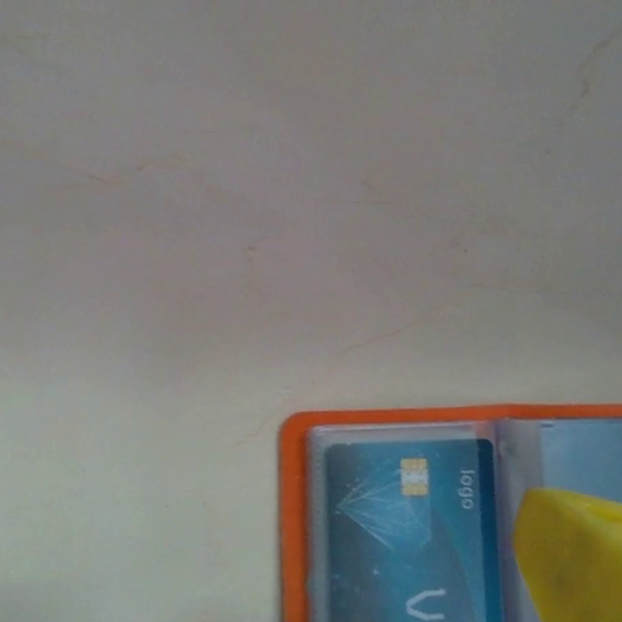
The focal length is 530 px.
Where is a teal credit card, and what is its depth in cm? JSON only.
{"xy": [405, 554], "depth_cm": 15.5}
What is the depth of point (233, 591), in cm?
15.6
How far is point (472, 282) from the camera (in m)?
0.180
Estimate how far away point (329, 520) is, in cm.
15.5
